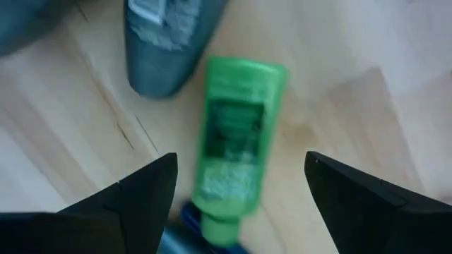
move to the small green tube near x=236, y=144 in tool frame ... 0.5cm to the left, 1.1cm up, 0.0cm forward
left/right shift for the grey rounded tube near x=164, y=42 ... 3.5cm to the left
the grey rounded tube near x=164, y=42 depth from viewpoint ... 9.4cm
